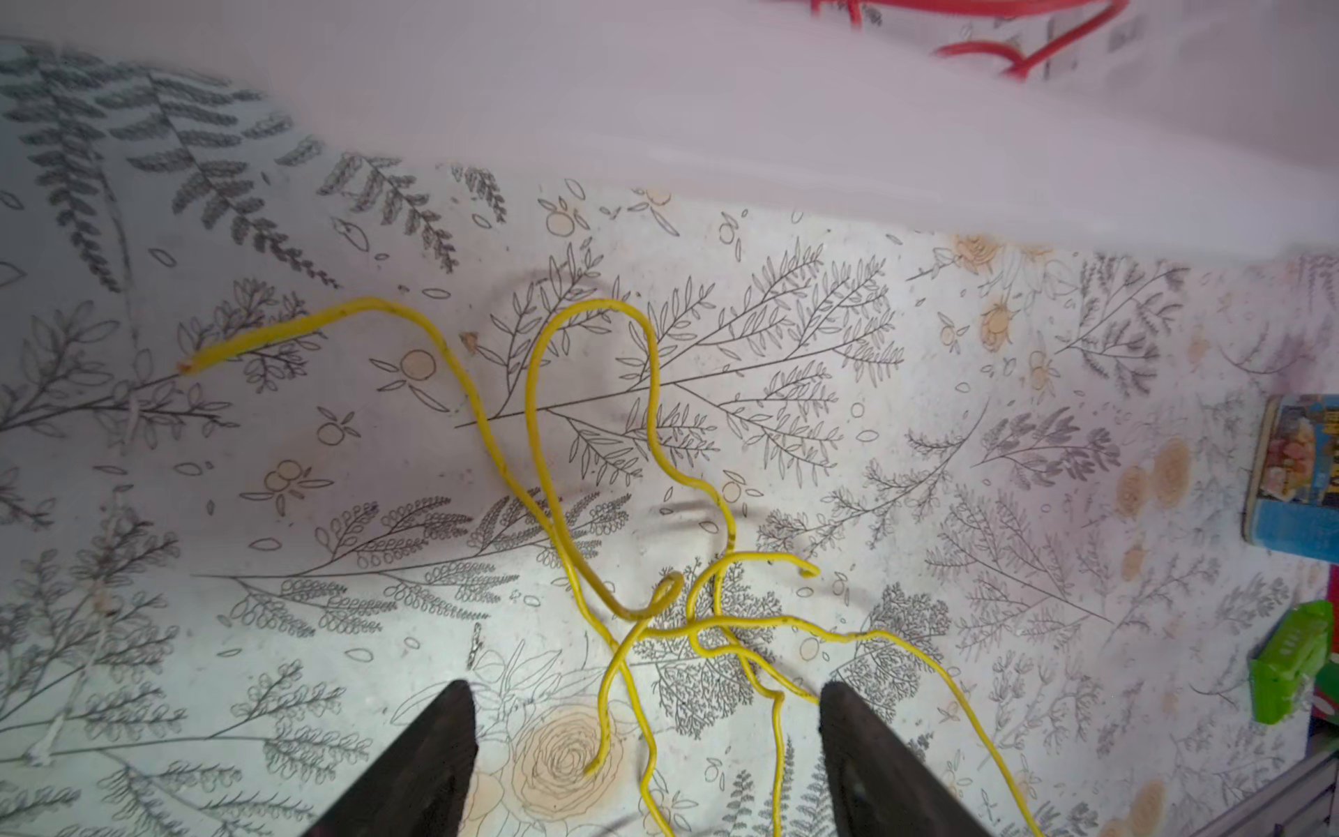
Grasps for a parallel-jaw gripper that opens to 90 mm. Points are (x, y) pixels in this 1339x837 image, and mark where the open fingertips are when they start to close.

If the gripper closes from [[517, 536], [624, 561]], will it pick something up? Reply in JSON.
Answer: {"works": true}

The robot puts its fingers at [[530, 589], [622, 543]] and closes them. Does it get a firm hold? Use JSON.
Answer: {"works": true}

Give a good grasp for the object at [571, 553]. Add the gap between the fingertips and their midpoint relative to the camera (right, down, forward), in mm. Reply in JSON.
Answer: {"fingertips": [[540, 582], [606, 541]], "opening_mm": 23, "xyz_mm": [-24, 36, 146]}

